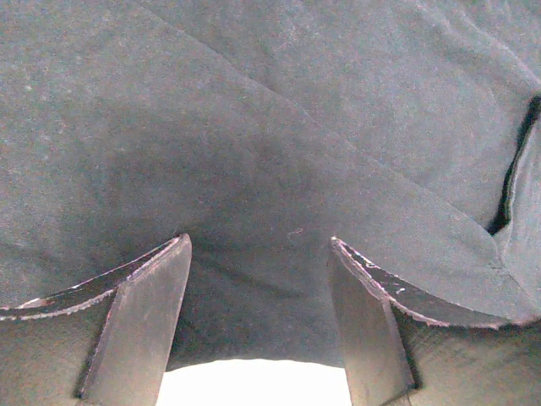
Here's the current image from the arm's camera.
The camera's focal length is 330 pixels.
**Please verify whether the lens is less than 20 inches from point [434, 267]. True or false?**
True.

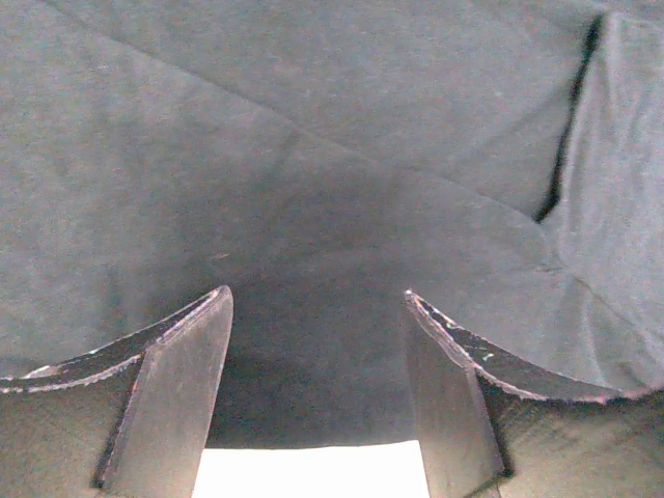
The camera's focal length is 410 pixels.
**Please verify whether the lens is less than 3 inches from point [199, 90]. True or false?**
False.

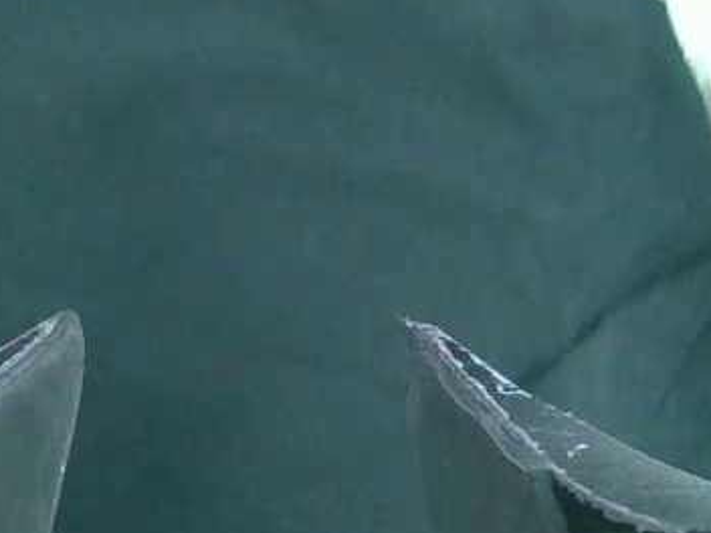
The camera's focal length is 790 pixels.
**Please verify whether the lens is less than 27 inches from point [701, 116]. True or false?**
True.

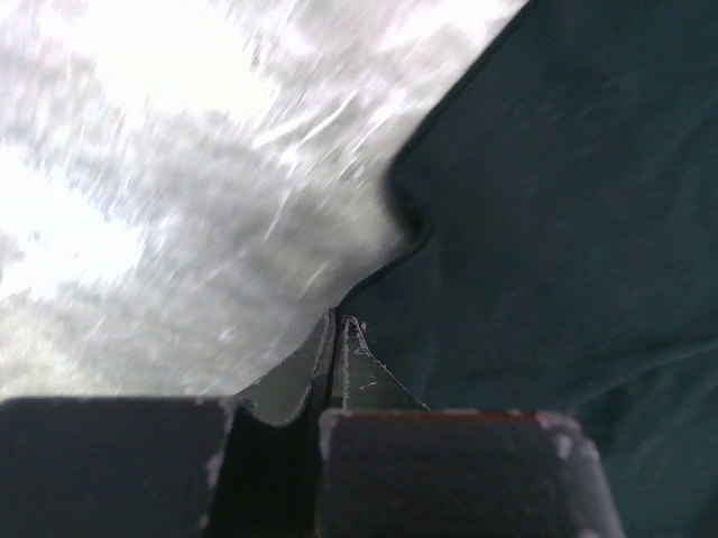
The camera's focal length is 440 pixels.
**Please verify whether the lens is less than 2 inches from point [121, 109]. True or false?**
False.

